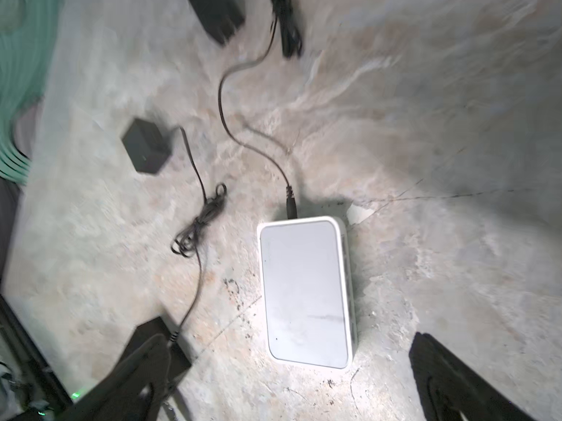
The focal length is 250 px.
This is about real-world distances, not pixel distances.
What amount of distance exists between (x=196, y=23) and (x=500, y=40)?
0.880ft

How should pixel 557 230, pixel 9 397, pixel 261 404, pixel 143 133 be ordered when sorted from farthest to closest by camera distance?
pixel 9 397 > pixel 143 133 > pixel 261 404 > pixel 557 230

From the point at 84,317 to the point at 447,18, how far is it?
0.502 meters

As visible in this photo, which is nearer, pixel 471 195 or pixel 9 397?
pixel 471 195

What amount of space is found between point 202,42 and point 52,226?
0.353 metres

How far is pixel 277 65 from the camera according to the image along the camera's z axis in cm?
21.9

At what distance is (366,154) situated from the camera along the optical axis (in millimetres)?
186

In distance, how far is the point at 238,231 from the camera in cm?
23.8

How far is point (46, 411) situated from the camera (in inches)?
14.74

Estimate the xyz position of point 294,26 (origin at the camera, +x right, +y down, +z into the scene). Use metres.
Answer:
(0.012, -0.146, 0.207)

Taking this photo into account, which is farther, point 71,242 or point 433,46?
point 71,242

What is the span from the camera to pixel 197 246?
25.9 cm

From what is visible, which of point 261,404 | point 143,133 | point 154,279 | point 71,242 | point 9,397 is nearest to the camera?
point 261,404

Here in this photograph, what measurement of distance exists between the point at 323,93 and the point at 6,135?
1.891ft

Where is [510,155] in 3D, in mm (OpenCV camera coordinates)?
(142, -32, 147)

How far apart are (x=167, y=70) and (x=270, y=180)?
18.1 centimetres

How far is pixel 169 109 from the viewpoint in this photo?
0.280 metres

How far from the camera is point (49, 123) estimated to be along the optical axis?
1.312 ft

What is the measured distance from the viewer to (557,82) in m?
0.137

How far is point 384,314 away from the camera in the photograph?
0.592 feet

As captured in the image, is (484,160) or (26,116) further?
(26,116)

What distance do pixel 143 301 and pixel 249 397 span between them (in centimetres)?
16.1

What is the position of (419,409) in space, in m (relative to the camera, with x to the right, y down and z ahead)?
(0.039, 0.053, 0.069)
